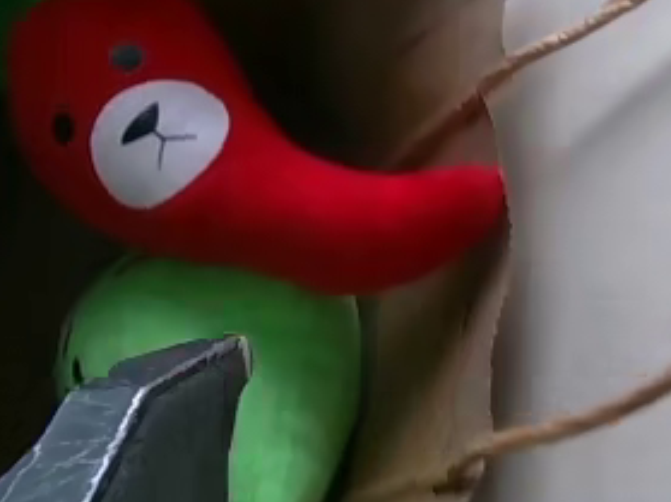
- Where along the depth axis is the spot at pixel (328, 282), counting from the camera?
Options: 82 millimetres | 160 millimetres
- 160 millimetres
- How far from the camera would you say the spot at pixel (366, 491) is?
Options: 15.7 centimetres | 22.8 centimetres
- 15.7 centimetres
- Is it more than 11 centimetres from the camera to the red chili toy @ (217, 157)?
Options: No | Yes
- Yes
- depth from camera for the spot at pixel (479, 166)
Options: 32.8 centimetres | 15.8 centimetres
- 15.8 centimetres
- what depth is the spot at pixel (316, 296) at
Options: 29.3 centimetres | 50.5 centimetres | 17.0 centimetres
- 17.0 centimetres
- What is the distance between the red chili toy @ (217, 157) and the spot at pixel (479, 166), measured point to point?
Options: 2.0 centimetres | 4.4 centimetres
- 4.4 centimetres
